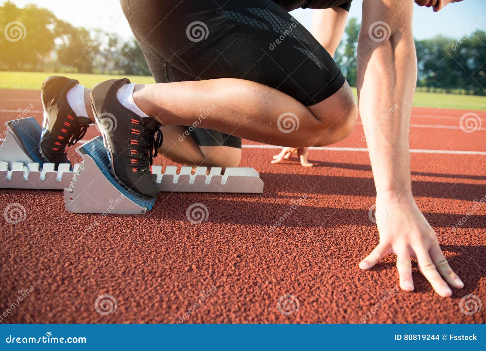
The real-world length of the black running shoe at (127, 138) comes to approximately 270 mm.
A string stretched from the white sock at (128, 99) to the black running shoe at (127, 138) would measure 84 mm.
